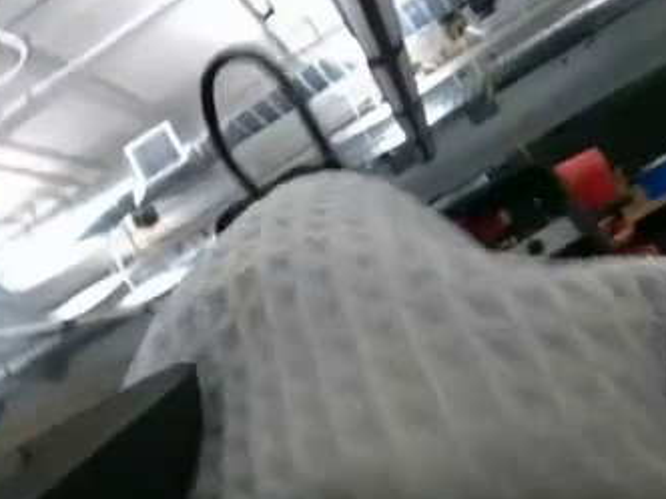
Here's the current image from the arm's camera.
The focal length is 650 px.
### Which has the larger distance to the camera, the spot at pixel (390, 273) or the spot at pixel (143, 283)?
The spot at pixel (143, 283).

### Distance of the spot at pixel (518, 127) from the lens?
Approximately 461 cm.

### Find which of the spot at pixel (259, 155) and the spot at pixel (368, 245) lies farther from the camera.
The spot at pixel (259, 155).

